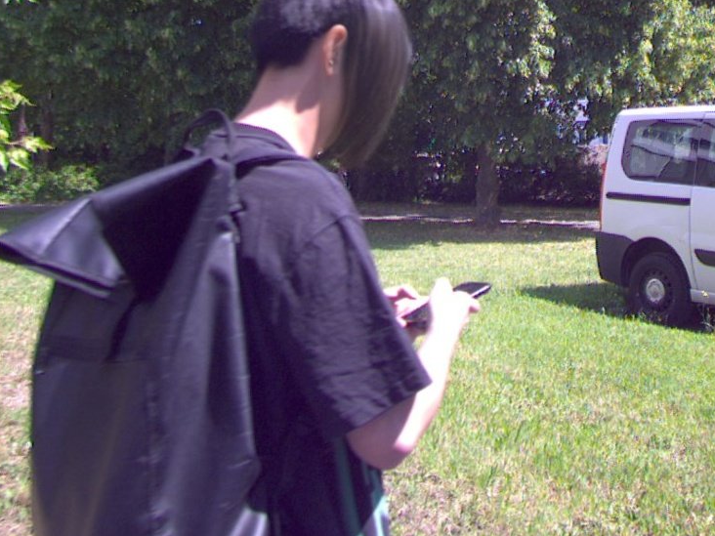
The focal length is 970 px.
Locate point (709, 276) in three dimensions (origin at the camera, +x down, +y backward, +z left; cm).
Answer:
(8, -794, -298)

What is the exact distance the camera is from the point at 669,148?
336 inches

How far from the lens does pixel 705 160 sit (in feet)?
29.4

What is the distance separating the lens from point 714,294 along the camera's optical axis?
312 inches

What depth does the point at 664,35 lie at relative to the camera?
49.0 ft

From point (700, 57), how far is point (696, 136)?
293 inches

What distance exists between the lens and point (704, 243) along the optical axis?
26.0ft

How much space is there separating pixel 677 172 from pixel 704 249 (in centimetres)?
83

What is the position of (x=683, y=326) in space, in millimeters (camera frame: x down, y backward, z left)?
(499, -8300, -2871)

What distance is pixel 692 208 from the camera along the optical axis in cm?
804

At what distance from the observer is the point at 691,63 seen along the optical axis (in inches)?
623

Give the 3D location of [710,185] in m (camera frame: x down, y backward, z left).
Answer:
(-0.66, -7.87, -2.99)

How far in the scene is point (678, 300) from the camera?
821 cm

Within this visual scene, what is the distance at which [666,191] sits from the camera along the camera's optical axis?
326 inches
